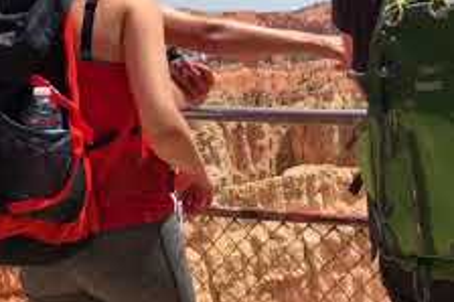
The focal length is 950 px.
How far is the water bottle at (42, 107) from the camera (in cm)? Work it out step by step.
Edges: (47, 86), (47, 128)
Physical size: about 7.7 cm
Size in the image = 128 - 86 = 42 px
Depth = focal length * physical size / size in the image = 950 * 7.7 / 42 = 174.2 cm
